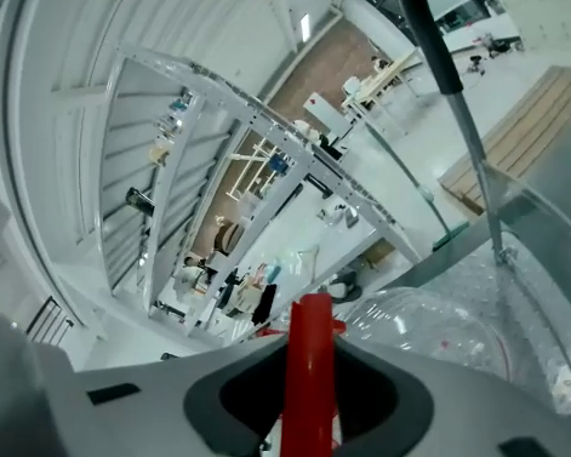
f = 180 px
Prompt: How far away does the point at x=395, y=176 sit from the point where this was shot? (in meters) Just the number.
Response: 1.845

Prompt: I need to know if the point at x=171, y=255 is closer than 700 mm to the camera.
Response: no

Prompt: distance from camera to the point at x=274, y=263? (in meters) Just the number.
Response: 1.599

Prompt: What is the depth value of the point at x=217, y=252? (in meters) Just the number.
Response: 1.010

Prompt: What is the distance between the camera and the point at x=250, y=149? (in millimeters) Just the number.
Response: 5781

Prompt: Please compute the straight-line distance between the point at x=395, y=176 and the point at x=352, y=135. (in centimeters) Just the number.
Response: 318.1

